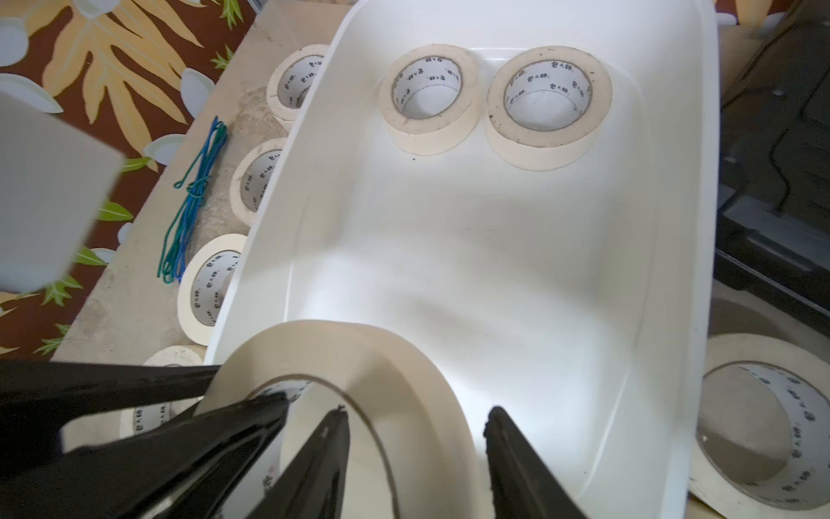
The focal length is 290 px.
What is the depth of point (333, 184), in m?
0.332
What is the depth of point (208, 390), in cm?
11.9
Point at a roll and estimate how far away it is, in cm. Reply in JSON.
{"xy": [549, 94], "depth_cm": 32.5}
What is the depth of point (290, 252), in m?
0.294
